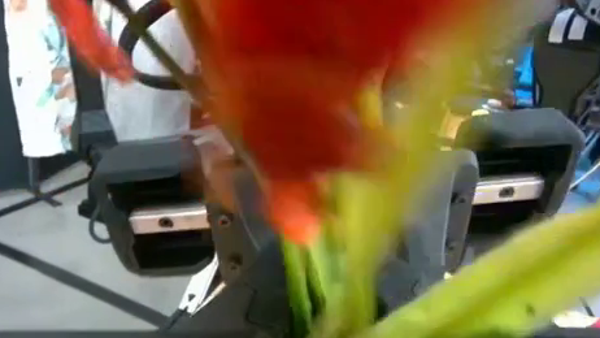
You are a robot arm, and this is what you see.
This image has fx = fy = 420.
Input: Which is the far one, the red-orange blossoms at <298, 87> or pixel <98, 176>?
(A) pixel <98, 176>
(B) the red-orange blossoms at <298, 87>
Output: A
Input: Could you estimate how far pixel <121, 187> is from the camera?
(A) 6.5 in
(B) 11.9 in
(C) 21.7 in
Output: A
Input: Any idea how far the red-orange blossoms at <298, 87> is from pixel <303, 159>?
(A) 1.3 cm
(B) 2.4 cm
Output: A
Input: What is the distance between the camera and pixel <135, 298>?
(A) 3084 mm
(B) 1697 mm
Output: B
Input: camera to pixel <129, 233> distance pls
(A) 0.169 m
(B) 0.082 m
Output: A
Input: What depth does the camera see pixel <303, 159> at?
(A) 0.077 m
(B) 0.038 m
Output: A
